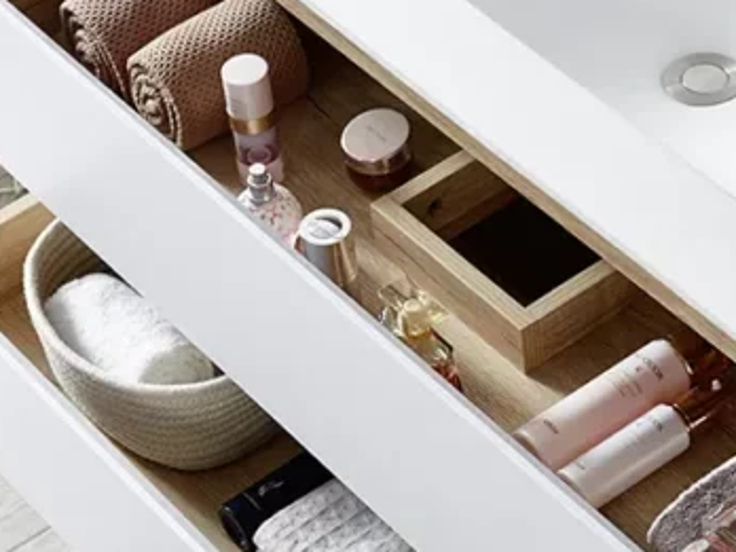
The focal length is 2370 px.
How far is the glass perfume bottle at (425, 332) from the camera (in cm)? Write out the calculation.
Opposite edges: (381, 300), (460, 375)
Real size ≈ 7.4 cm
Size in pixels = √((460 - 381)² + (375 - 300)²) = 109 px
Distance = focal length × real size / size in pixels = 2370 × 7.4 / 109 = 160.9 cm
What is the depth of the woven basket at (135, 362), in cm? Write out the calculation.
Opposite edges: (25, 258), (242, 459)
Real size ≈ 22.2 cm
Size in pixels = √((242 - 25)² + (459 - 258)²) = 296 px
Distance = focal length × real size / size in pixels = 2370 × 22.2 / 296 = 177.8 cm
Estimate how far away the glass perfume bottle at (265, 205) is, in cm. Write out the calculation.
Opposite edges: (245, 173), (299, 231)
Real size ≈ 5.5 cm
Size in pixels = √((299 - 245)² + (231 - 173)²) = 79 px
Distance = focal length × real size / size in pixels = 2370 × 5.5 / 79 = 165.0 cm
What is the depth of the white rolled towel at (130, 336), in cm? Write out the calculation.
Opposite edges: (70, 280), (187, 385)
Real size ≈ 12.4 cm
Size in pixels = √((187 - 70)² + (385 - 280)²) = 157 px
Distance = focal length × real size / size in pixels = 2370 × 12.4 / 157 = 187.2 cm
